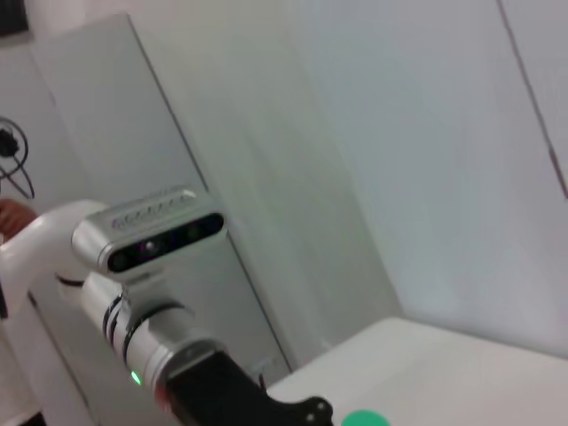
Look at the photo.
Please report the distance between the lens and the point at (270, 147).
112.0 centimetres
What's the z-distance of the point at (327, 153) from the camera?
93.7 centimetres
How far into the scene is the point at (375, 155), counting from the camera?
76.8 centimetres
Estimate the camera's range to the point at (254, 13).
92.3 centimetres
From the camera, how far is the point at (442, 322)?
80.1 centimetres
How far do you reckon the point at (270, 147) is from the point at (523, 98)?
65.8 centimetres
